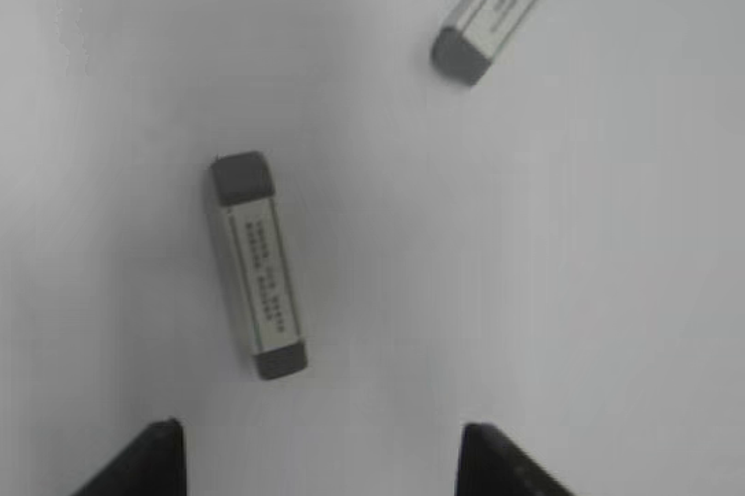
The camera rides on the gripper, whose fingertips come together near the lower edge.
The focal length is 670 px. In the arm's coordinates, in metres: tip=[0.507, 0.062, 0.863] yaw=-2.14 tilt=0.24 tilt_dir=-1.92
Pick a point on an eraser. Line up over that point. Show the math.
Eraser: at (253, 255)
Going straight down, the gripper lands at: (251, 325)
Offset right in the picture ≈ 0.000 m
Offset up in the picture ≈ 0.022 m
Picture right, in the arm's axes = (cos(yaw), sin(yaw)) = (cos(-2.14), sin(-2.14)) = (-0.539, -0.842)
Picture up, in the arm's axes = (-sin(yaw), cos(yaw)) = (0.842, -0.539)
Move = offset right × picture right + offset up × picture up = 0.000 × (-0.539, -0.842) + 0.022 × (0.842, -0.539) = (0.019, -0.012) m
Target = tip + move = (0.507, 0.062) + (0.019, -0.012) = (0.526, 0.050) m
Distance to move = √(0.019² + (-0.012)²) = 0.022 m
Lined up before the move (within 0.02 m)? 0.022 ≥ 0.02, so no
